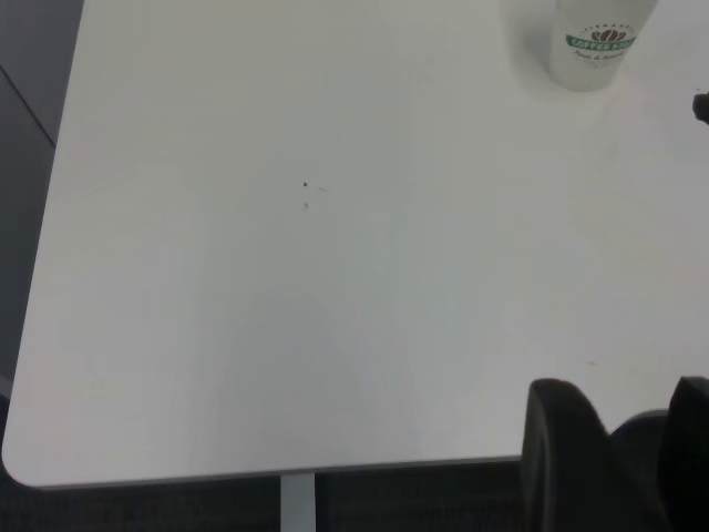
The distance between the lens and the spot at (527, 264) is 52.5 cm.
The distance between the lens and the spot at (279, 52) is 63.2 cm.
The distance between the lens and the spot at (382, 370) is 48.9 cm.
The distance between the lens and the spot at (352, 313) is 51.0 cm.
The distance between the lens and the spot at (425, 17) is 64.9 cm.
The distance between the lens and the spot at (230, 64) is 62.7 cm.
